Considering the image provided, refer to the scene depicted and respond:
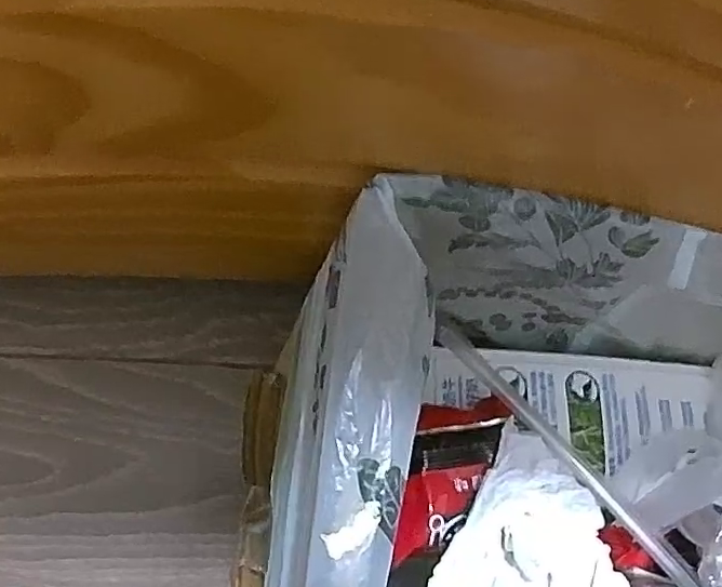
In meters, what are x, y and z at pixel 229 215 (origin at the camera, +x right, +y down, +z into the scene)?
(-0.044, -0.027, 0.223)

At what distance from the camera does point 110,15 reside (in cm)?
12.1

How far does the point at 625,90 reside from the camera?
14.0 centimetres

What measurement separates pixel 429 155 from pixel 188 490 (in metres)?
0.234

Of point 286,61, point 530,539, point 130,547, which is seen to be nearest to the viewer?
point 286,61

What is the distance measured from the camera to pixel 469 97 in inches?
5.97

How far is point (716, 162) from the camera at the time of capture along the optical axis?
16.4 centimetres

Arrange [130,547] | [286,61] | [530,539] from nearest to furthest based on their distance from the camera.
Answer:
[286,61] → [530,539] → [130,547]

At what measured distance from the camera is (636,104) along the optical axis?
14.5cm

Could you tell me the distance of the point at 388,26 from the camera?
12.8 cm

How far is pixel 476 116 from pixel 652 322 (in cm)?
14.7

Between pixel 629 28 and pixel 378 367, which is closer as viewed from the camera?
pixel 629 28

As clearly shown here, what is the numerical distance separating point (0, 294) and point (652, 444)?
352mm

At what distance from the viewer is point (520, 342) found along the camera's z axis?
0.297 meters

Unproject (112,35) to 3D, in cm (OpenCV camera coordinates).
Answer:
(-5.0, -5.7, 12.7)

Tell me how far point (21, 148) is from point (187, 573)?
241 millimetres

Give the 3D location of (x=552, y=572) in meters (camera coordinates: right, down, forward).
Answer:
(0.066, 0.092, 0.205)

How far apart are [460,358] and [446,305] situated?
0.097 ft

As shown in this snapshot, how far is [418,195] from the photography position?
0.616ft

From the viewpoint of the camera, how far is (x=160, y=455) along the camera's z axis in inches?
13.15

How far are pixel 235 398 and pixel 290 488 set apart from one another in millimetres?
161

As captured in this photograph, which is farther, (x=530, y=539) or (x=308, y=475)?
(x=530, y=539)
